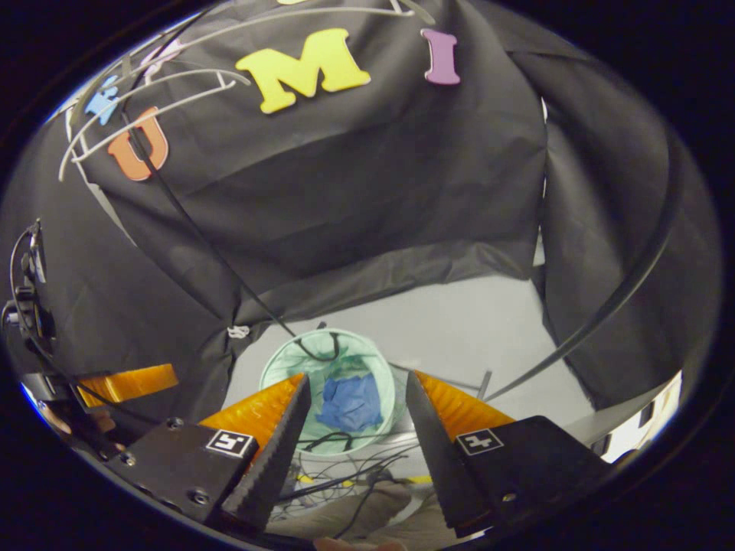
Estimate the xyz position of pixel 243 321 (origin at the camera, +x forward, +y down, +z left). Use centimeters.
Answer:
(103.2, 24.1, 57.7)

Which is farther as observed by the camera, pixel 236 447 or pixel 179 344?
pixel 179 344

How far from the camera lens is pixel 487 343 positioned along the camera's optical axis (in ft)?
2.663

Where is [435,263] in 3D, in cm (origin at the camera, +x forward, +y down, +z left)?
(104.2, -5.9, -29.6)

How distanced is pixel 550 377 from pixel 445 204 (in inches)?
31.42

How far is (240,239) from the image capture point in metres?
0.706

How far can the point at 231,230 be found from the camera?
0.666 meters

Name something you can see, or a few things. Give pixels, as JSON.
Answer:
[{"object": "garment", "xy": [350, 402]}]

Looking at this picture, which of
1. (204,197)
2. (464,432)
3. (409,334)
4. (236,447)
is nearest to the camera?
(236,447)

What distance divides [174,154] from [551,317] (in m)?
1.358

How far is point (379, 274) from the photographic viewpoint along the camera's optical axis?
1.061m

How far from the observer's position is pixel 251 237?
28.18 inches

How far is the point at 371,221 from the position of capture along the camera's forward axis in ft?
2.721

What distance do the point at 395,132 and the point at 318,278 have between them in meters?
0.705

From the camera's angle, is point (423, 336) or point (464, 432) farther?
point (423, 336)

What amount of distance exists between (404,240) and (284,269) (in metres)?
0.478

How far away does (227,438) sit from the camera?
6.1 centimetres

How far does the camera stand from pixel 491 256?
38.09 inches
